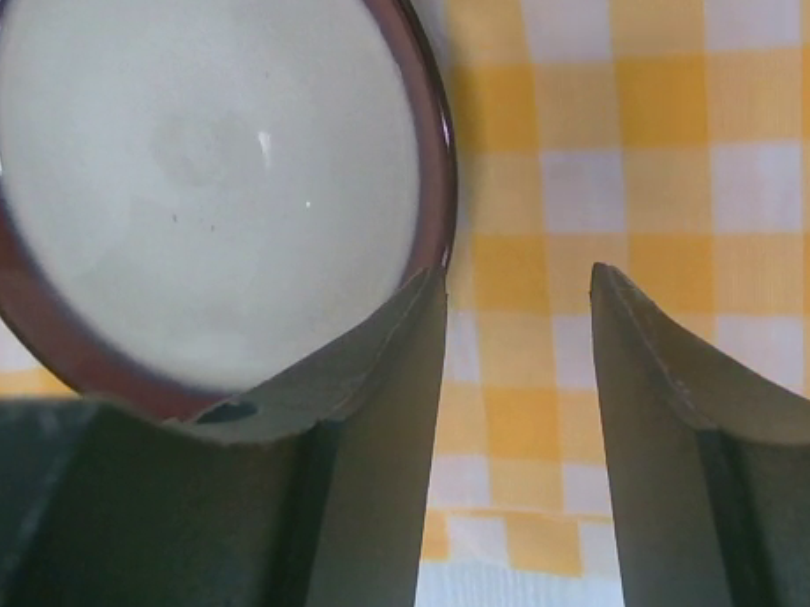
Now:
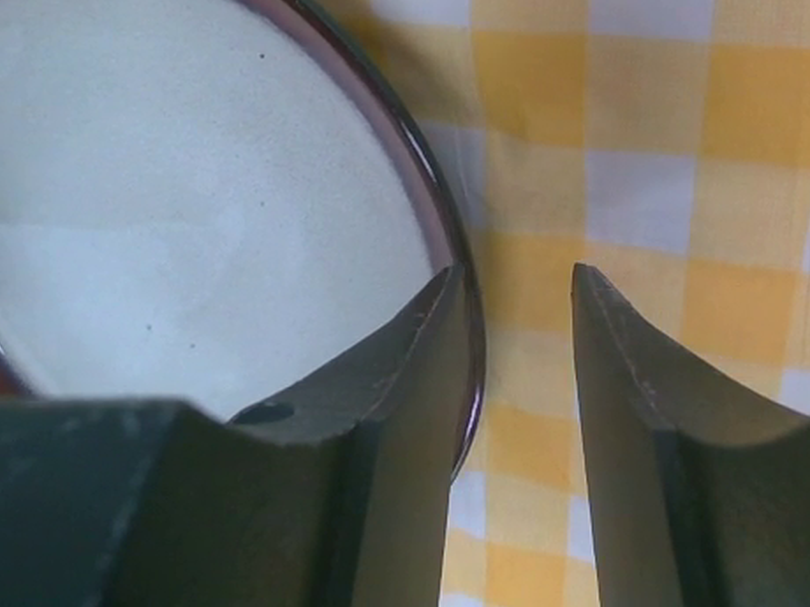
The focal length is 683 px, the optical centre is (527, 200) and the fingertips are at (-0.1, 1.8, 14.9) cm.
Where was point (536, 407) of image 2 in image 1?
[512, 230]
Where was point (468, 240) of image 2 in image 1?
[443, 85]
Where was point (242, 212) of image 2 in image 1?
[250, 86]
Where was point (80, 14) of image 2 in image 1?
out of view
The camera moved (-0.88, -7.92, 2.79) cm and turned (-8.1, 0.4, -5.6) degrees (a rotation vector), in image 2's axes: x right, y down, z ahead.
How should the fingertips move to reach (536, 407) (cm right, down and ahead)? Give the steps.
Match in image 1: (512, 230)
Lens distortion: small
Without the rotation = (512, 230) rotated by (8.1, -0.4, 5.6) degrees = (509, 132)
Parallax in y = 132 - 407 = -275 px
Pixels from centre = 132 - 200 = -68 px
Depth = (focal length · move down - pixels from centre · move ahead) / parallax = (683 · (-7.92) - (-68) · 2.79) / (-275) = (-5409.36 - (-189.72)) / (-275) = -5219.64 / (-275) = 19.0 cm
Right of the camera = (x - centre x) · depth / focal length = (536 - 527) · 19.0 / 683 = 0.3 cm
Down from the camera = (y - centre y) · depth / focal length = (407 - 200) · 19.0 / 683 = 5.8 cm
From the fingertips = (right, down, depth) - fingertips = (0.3, 5.8, 19.0) - (-0.1, 1.8, 14.9) = (0.4, 4.0, 4.1) cm
Between the fingers? no
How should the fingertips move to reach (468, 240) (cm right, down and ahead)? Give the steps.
Match in image 1: (443, 85)
Lens distortion: small
Without the rotation = (443, 85) rotated by (8.1, -0.4, 5.6) degrees = (452, -26)
Parallax in y = -26 - 240 = -266 px
Pixels from centre = -26 - 200 = -226 px
Depth = (focal length · move down - pixels from centre · move ahead) / parallax = (683 · (-7.92) - (-226) · 2.79) / (-266) = (-5409.36 - (-630.54)) / (-266) = -4778.82 / (-266) = 18.0 cm
Right of the camera = (x - centre x) · depth / focal length = (468 - 527) · 18.0 / 683 = -1.6 cm
Down from the camera = (y - centre y) · depth / focal length = (240 - 200) · 18.0 / 683 = 1.1 cm
From the fingertips = (right, down, depth) - fingertips = (-1.6, 1.1, 18.0) - (-0.1, 1.8, 14.9) = (-1.5, -0.7, 3.1) cm
Between the fingers? no
